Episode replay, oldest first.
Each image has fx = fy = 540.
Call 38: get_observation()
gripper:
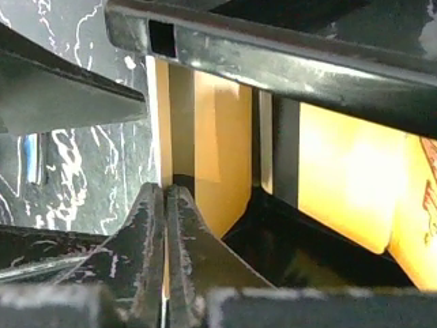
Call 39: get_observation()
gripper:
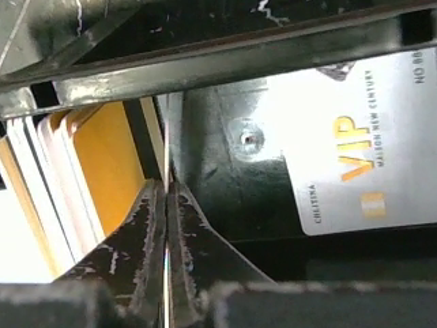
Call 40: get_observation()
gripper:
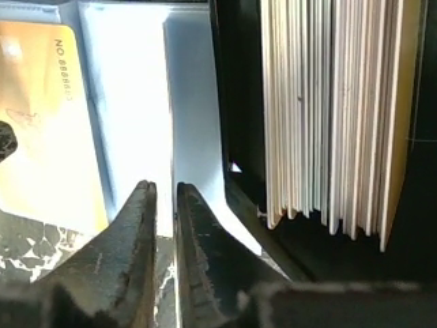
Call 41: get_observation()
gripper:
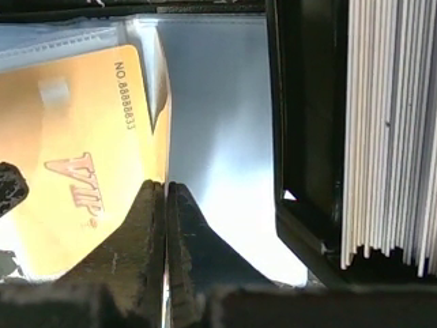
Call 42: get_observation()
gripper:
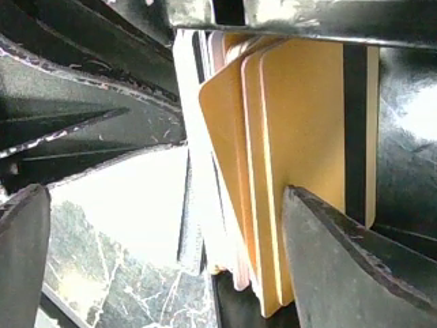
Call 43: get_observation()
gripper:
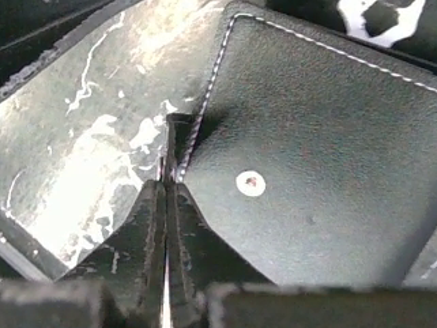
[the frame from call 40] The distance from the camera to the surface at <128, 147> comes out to 7.5 in.
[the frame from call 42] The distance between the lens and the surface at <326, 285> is 4.4 in.
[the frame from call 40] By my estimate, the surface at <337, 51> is 4.2 in from the camera.
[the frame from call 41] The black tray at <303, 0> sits 4.5 in from the camera.
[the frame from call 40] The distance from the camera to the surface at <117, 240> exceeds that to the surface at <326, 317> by 2.5 in.
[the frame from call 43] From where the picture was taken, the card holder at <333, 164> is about 6.4 in away.
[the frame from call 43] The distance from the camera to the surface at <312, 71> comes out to 6.1 in.
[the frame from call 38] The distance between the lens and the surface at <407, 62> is 3.1 in.
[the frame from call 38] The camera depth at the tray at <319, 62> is 3.4 in.
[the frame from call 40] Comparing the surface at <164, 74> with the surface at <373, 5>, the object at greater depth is the surface at <164, 74>.
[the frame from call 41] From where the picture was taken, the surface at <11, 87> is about 6.4 in away.
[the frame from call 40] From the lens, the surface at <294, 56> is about 4.3 in away.
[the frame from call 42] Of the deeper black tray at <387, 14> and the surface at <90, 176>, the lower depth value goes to the deeper black tray at <387, 14>.
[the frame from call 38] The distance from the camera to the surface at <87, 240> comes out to 6.8 in.
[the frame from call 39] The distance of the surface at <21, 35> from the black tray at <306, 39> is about 5.5 in.
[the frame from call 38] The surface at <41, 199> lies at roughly 14.9 in from the camera.
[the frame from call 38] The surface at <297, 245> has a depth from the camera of 7.0 in.
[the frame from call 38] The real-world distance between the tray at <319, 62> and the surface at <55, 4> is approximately 8.0 in.
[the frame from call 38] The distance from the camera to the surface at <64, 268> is 6.7 in.
